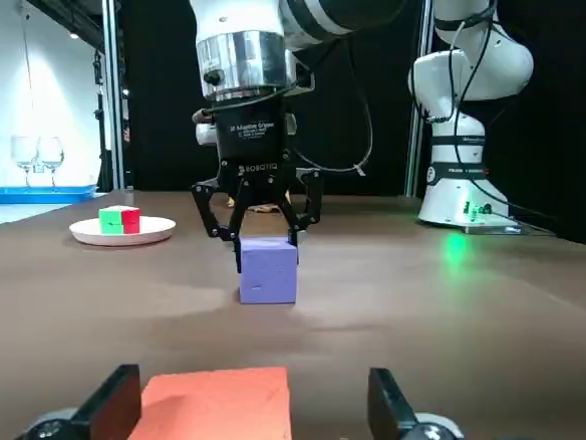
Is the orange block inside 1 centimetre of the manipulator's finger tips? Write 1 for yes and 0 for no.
0
